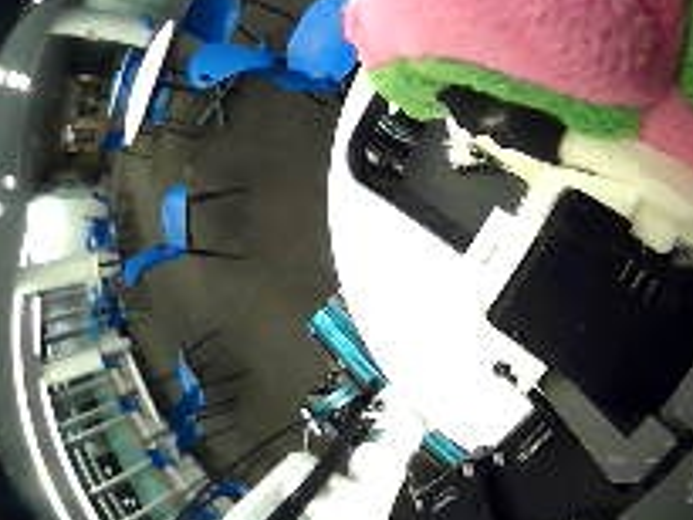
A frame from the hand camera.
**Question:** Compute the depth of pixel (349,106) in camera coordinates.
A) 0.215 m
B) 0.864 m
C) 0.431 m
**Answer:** C

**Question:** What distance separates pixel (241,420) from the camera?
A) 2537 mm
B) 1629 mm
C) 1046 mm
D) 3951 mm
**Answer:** A

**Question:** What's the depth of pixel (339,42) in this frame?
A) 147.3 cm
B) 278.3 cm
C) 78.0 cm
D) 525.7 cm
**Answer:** C

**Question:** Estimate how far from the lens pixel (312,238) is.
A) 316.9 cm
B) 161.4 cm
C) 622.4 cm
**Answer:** B

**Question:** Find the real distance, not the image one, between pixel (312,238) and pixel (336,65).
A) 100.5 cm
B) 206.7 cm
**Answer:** A

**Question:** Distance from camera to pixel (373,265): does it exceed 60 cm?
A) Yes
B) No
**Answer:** B

